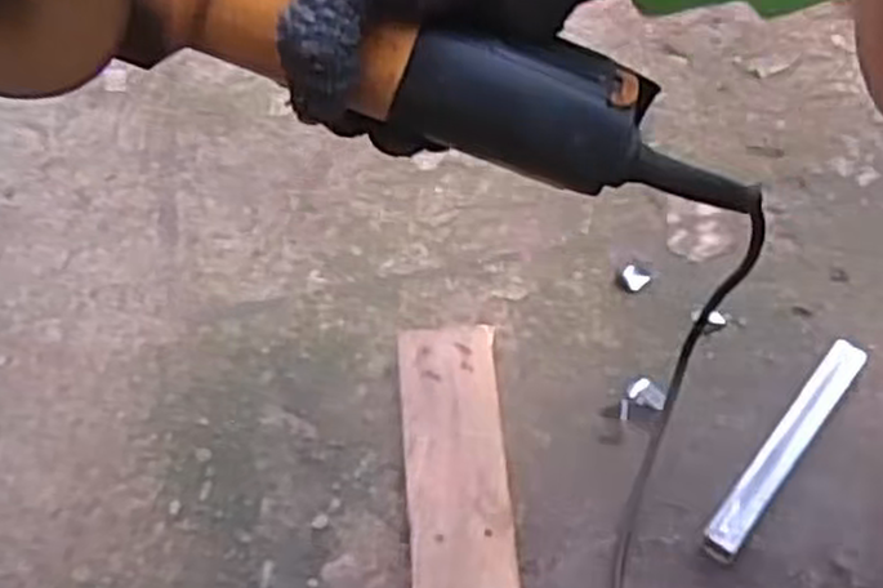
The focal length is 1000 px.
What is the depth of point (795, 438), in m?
0.61
